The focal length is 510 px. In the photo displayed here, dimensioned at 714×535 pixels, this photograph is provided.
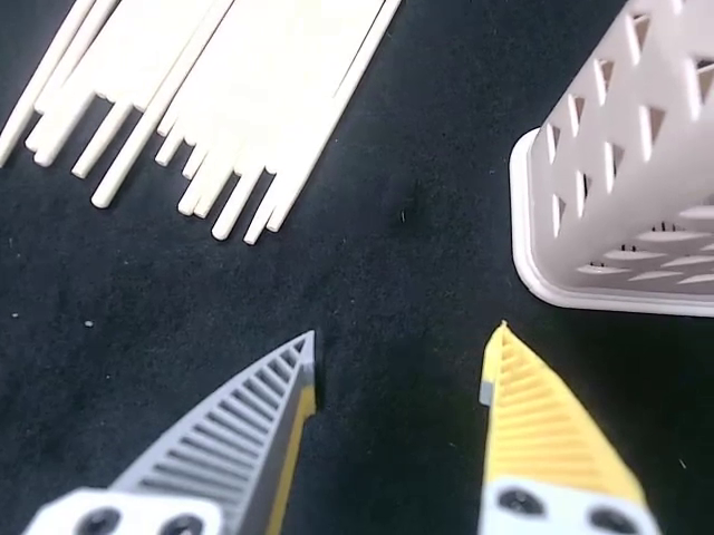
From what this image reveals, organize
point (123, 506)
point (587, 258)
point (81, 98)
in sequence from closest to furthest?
1. point (123, 506)
2. point (587, 258)
3. point (81, 98)

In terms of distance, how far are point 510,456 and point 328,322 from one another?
9.5 cm

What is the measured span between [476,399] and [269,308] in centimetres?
7.6

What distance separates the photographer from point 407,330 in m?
0.175

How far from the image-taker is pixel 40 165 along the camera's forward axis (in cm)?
18.5

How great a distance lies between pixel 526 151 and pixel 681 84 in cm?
9.0

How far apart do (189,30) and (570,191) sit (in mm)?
157

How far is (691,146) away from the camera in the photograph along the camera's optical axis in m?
0.101

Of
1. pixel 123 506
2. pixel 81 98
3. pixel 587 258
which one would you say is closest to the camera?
pixel 123 506

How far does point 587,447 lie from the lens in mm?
85

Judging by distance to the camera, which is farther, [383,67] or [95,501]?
[383,67]

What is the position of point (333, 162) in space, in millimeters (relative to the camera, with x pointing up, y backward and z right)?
(37, -192, -4)

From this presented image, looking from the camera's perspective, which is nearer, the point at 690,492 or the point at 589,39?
the point at 690,492

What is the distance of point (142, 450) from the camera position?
160 mm

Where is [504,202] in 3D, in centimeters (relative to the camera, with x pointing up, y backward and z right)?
(2.2, -19.2, 6.0)

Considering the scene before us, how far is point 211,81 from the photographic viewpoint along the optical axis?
0.650 feet

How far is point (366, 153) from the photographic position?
0.637ft

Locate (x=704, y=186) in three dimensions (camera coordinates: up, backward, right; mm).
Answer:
(15, -103, 73)

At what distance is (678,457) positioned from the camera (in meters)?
0.168

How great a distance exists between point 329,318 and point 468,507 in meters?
0.074

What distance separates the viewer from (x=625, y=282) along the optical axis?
163mm

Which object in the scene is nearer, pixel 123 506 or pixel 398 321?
pixel 123 506

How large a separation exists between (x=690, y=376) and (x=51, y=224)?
0.229 m
